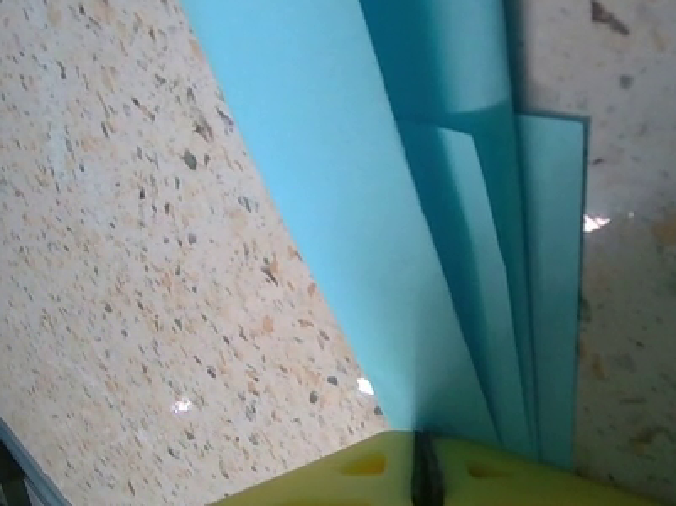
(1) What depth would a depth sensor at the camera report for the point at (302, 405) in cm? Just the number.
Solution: 11.7
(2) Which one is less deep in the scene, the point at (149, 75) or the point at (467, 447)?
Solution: point at (467, 447)
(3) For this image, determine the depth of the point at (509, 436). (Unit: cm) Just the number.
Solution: 7.8
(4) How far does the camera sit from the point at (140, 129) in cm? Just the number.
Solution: 12.4
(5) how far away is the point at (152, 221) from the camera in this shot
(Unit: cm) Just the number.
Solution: 13.5
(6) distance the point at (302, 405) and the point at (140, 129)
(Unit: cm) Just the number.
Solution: 5.8
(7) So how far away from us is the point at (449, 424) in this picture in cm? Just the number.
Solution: 8.5
